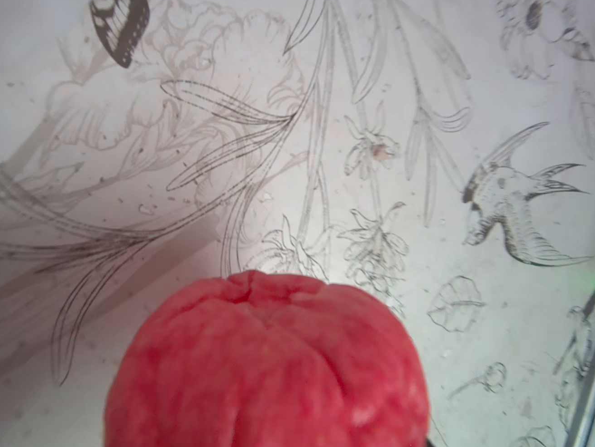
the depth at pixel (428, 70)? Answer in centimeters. 19.8 cm.
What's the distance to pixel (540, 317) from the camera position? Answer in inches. 9.4 in.
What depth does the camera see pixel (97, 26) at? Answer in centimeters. 11.8 cm.
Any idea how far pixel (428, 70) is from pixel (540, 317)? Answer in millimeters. 185 mm.
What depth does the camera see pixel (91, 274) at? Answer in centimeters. 11.4 cm.
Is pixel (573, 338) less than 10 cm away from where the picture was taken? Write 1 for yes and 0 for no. 0
